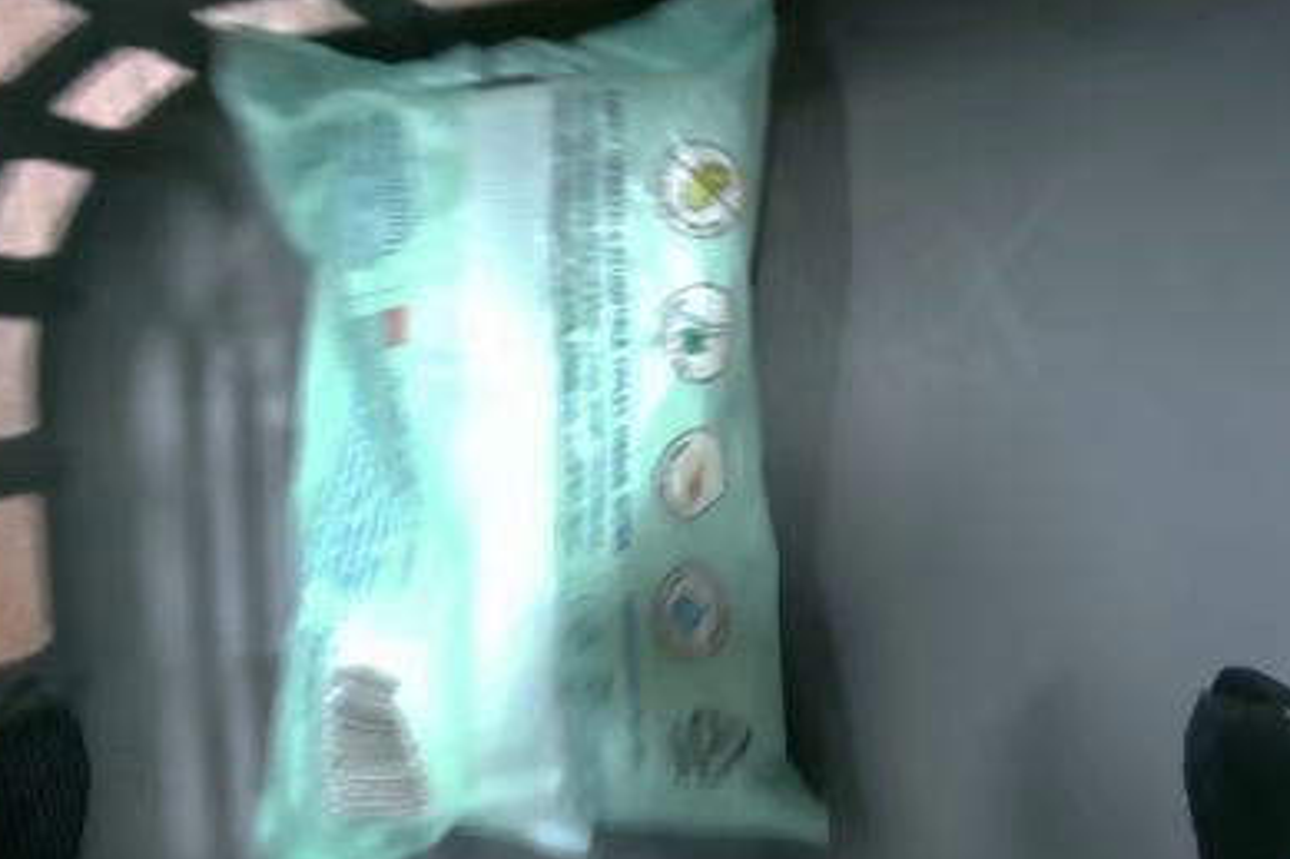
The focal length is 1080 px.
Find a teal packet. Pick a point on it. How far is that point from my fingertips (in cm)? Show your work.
Where the fingertips would meet: pixel (632, 735), depth ≈ 9.5 cm
Teal packet: pixel (512, 184), depth ≈ 14.1 cm
Ahead = object depth - fingertip depth = 14.1 - 9.5 = 4.6 cm
Right of the fingertips ≈ -1.6 cm
Down from the fingertips ≈ -5.6 cm
Straight-line distance = √(ahead² + right² + down²) = √(4.6² + (-1.6)² + (-5.6)²) = 7.4 cm
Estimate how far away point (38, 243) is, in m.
0.171
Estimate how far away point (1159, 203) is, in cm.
15.0
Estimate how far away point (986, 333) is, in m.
0.155
